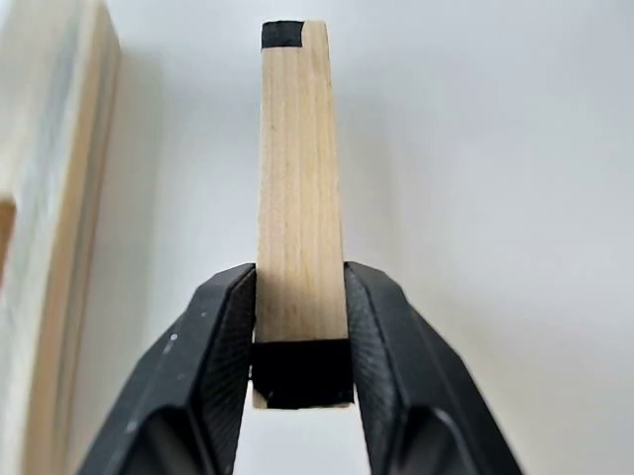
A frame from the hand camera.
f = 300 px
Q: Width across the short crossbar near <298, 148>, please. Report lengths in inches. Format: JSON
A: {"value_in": 1.1}
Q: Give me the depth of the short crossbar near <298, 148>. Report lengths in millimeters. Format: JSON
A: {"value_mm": 109}
